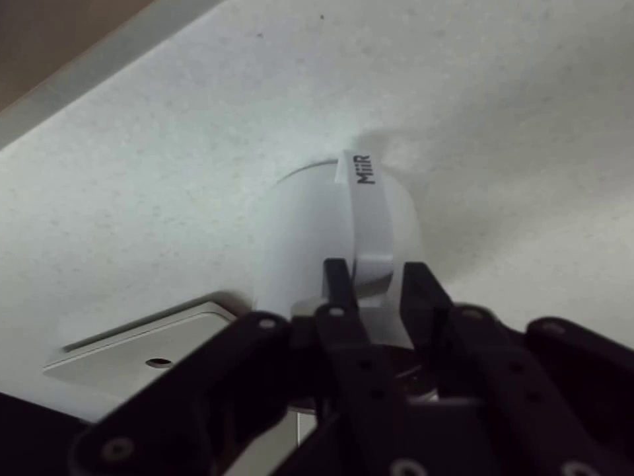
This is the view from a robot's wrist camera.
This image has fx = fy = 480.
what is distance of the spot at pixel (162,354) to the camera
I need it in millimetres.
The depth is 352 mm.
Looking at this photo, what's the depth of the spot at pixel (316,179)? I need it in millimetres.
Around 229 mm.
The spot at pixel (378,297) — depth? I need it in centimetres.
Estimated at 19 cm.
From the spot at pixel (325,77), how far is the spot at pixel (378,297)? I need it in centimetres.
9 cm or so.
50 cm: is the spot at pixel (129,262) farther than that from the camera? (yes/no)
no
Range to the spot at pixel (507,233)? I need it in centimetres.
It's roughly 29 cm from the lens.
